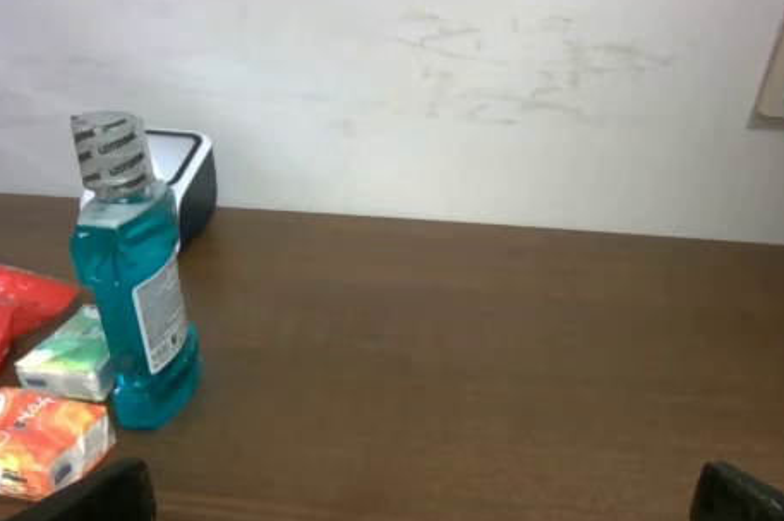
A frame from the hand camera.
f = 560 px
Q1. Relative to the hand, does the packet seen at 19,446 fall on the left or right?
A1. Left.

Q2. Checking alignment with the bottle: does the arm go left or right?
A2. Left.

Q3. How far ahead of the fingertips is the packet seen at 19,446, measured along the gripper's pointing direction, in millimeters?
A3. 140 mm.

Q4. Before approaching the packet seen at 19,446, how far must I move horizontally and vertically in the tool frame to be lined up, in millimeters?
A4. Left 198 mm, down 114 mm.

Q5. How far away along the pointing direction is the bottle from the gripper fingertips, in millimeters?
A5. 185 mm.

